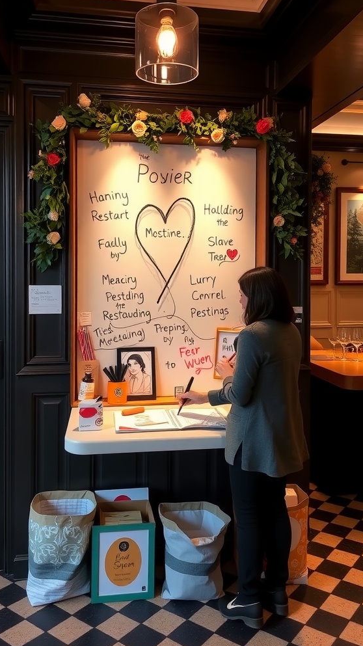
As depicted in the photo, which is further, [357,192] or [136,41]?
[357,192]

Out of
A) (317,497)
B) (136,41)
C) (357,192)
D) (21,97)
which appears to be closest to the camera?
(136,41)

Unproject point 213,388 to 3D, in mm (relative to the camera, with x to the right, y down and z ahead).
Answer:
(179, 366, 2904)

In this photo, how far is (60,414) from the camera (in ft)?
8.94

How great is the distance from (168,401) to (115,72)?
1.75 metres

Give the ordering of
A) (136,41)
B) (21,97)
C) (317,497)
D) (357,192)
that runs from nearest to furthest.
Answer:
(136,41), (21,97), (317,497), (357,192)

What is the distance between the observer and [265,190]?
2.80 m

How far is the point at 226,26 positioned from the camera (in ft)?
8.72

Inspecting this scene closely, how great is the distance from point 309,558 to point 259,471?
1.06m

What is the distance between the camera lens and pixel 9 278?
2662 millimetres

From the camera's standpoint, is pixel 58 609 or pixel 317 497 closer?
pixel 58 609

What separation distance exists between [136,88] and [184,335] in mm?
1325

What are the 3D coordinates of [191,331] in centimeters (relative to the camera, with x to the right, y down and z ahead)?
(6, 5, 288)

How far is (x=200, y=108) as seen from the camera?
2.78 metres

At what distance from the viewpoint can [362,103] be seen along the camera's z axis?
4.93 metres

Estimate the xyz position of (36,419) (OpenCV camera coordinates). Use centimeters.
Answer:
(-76, 50, 271)

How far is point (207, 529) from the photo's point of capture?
267cm

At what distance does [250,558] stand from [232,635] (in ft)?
1.07

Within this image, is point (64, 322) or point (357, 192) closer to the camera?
point (64, 322)

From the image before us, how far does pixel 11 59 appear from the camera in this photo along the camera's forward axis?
260 centimetres

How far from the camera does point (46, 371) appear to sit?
2.70m

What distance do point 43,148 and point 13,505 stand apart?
6.01 ft

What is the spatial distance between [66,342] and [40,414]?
396mm
